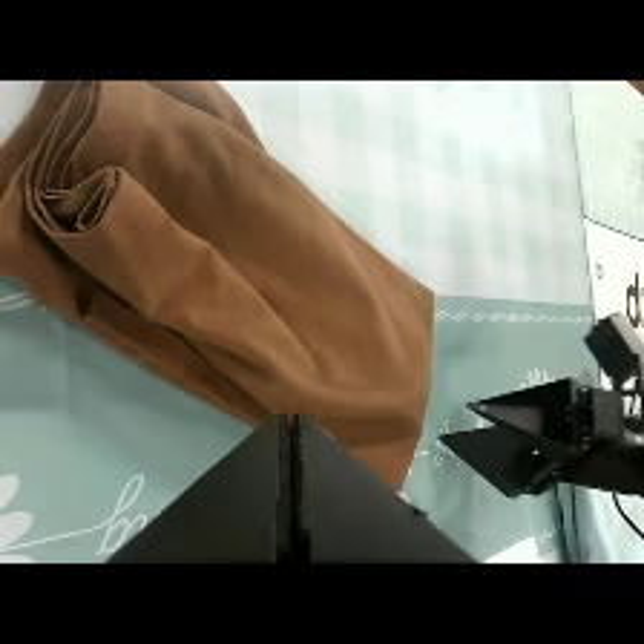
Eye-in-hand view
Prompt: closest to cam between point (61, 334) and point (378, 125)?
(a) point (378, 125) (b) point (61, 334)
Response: (b)

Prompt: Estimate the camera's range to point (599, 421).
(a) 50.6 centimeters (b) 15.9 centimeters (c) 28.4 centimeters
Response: (a)

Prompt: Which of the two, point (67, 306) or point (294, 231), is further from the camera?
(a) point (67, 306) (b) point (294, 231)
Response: (b)

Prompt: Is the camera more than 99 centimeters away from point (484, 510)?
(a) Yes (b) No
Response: (b)

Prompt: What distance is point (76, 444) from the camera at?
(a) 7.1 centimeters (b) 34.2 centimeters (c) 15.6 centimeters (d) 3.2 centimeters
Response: (b)

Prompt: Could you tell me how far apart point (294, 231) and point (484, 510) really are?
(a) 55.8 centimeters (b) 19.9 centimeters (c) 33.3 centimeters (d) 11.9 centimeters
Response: (c)

